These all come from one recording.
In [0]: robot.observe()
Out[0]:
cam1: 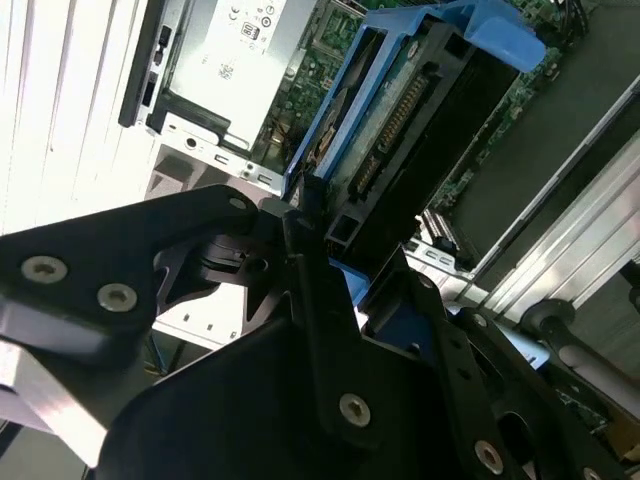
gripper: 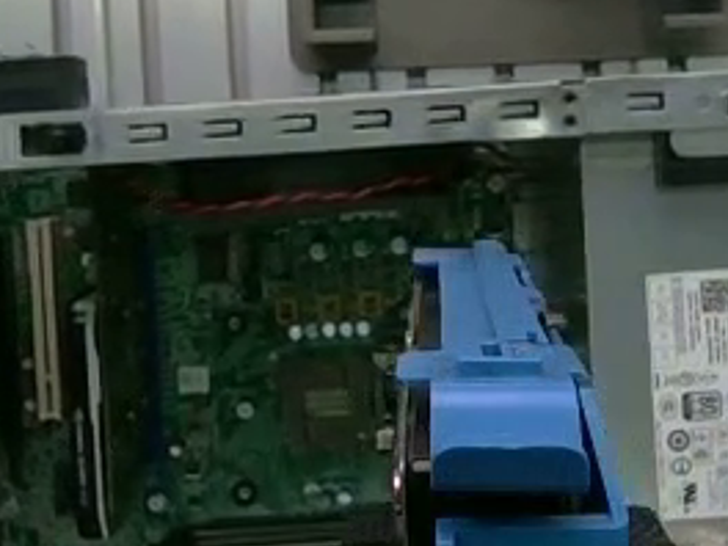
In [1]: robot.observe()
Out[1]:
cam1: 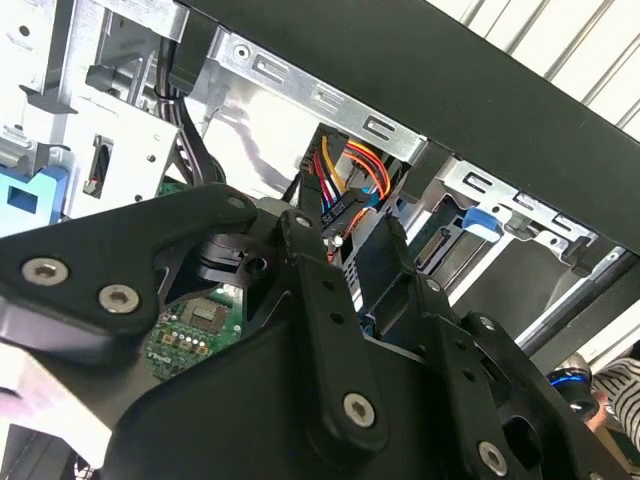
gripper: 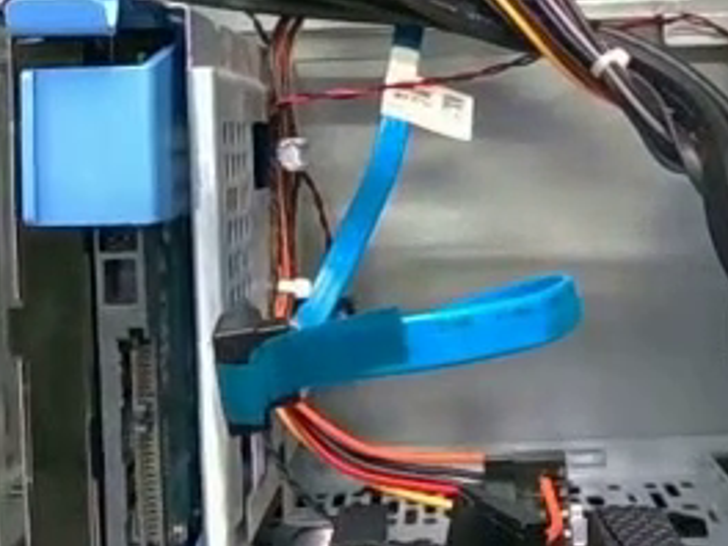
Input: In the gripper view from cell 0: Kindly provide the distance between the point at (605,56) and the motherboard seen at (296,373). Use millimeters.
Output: 197 millimeters.
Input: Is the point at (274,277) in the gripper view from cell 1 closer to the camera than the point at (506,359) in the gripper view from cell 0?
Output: No.
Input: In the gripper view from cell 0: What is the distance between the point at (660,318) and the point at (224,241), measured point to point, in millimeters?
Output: 211 millimeters.
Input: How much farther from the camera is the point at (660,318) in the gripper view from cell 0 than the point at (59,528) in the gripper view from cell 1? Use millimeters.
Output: 148 millimeters.
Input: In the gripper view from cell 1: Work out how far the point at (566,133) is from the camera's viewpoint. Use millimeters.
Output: 331 millimeters.
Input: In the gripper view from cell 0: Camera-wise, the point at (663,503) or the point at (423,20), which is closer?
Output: The point at (663,503).
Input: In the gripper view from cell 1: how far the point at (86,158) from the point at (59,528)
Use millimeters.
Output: 63 millimeters.
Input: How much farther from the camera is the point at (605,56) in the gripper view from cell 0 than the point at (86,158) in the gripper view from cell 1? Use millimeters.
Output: 302 millimeters.
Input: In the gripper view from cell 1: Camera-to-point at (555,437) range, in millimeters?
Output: 343 millimeters.
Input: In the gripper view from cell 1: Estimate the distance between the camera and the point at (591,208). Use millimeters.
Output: 333 millimeters.
